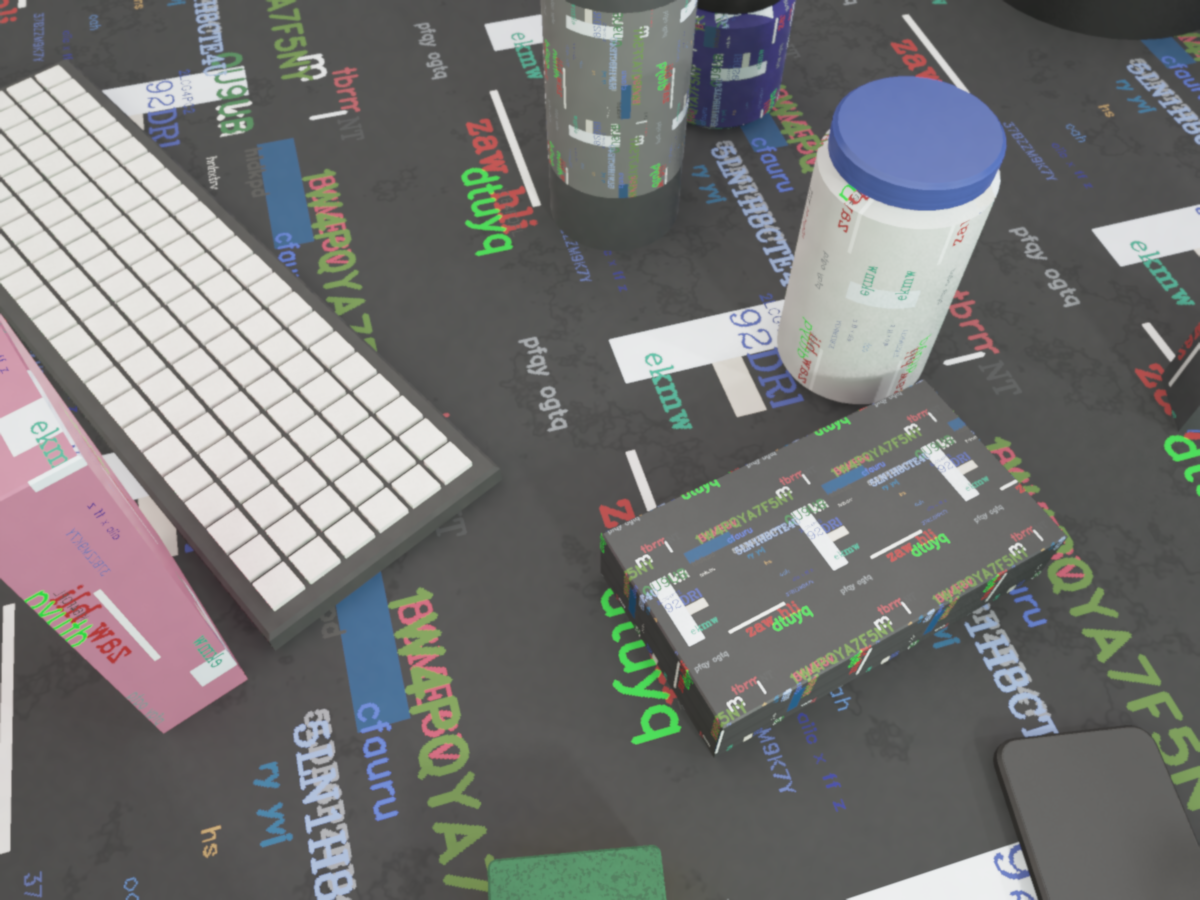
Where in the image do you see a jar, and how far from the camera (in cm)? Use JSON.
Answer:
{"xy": [887, 235], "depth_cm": 43.1}

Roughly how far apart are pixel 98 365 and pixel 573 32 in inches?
11.36

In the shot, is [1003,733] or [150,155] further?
[150,155]

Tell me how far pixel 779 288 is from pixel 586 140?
0.444 ft

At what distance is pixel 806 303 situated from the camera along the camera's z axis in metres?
0.493

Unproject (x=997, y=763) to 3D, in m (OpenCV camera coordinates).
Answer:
(0.163, 0.128, 0.423)

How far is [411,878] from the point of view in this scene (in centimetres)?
40.3

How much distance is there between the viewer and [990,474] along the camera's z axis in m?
0.463

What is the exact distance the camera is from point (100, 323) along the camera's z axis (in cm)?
53.9

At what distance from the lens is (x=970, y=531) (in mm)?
447

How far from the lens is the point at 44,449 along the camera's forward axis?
30.4cm

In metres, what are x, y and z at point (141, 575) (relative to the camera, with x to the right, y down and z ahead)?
(-0.158, 0.043, 0.356)

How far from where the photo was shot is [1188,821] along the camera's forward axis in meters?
0.409

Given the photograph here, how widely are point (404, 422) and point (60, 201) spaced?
263 mm

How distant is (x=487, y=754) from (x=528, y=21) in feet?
1.675

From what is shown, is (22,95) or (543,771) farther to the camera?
(22,95)

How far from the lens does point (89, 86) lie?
65.2 centimetres

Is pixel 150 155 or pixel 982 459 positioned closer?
pixel 982 459
